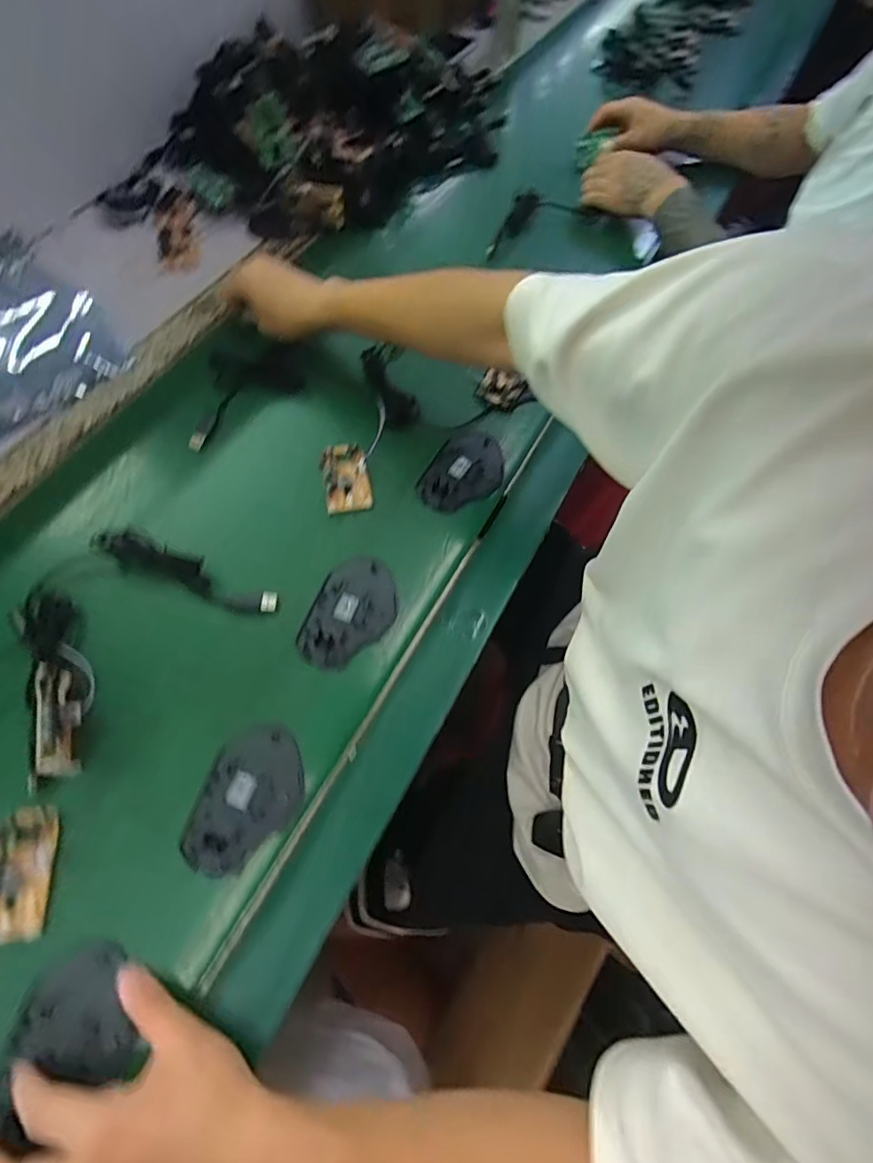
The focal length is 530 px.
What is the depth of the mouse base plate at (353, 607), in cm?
48.0
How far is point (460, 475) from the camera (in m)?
0.544
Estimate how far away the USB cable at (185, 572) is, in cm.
48.1
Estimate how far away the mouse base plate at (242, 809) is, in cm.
41.3
